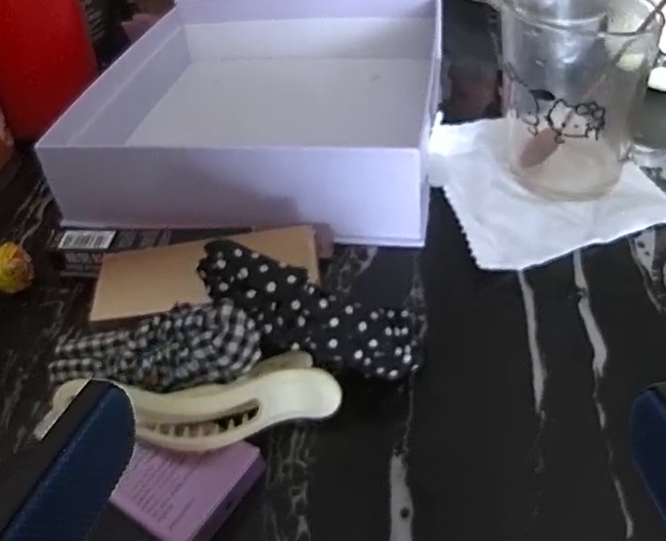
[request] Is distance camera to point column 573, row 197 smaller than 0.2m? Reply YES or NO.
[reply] NO
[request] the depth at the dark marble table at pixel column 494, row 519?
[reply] I'd say 0.203m.
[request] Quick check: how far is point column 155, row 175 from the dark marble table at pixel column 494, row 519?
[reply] That's roughly 0.236m.
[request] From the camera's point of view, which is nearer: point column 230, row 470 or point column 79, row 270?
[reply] The nearer one is point column 230, row 470.
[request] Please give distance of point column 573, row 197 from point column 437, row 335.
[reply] Around 0.119m.
